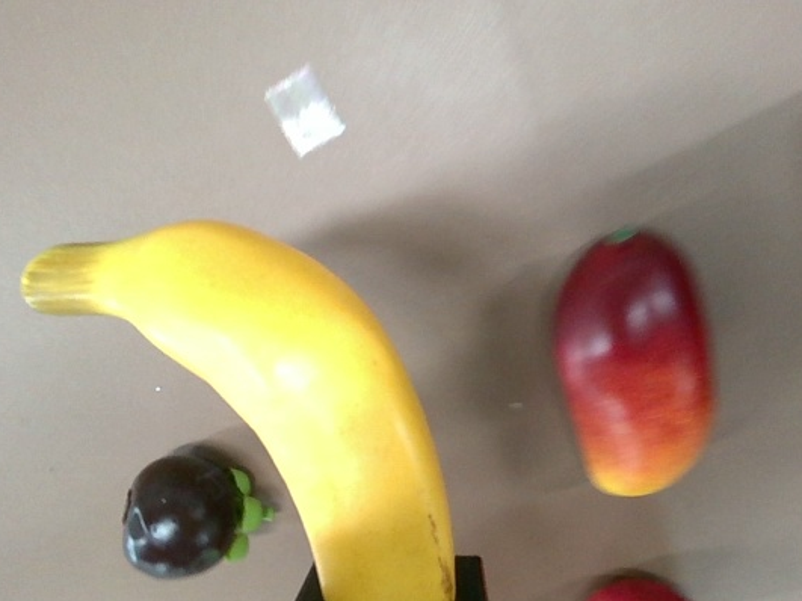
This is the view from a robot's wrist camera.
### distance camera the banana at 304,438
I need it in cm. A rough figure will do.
It's 12 centimetres away.

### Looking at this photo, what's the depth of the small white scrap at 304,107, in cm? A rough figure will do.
It's roughly 25 centimetres from the lens.

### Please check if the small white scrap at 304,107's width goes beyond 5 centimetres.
No

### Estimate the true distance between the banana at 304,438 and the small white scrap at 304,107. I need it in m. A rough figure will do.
0.18 metres or so.

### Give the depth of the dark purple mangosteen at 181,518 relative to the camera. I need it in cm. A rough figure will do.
Estimated at 28 centimetres.

